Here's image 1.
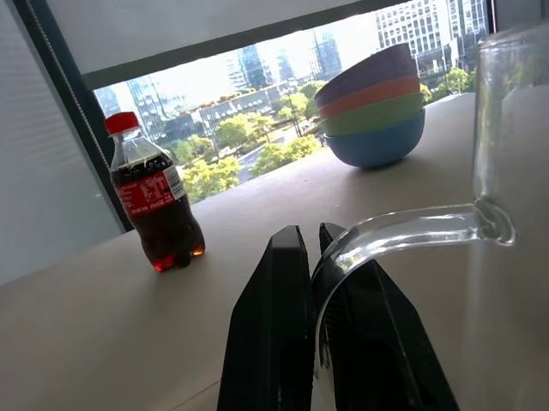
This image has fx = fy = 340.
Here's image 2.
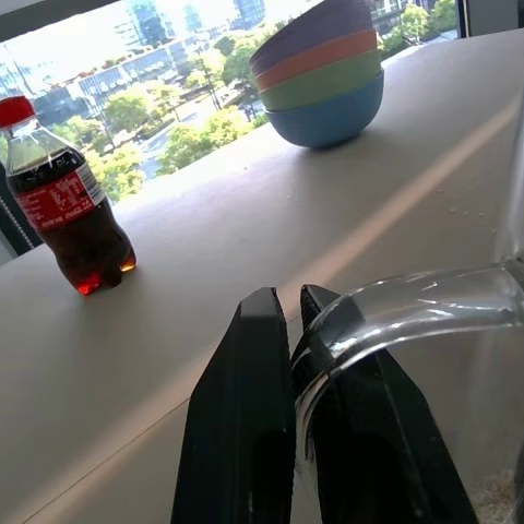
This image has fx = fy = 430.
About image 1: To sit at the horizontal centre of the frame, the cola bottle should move right.
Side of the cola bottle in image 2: left.
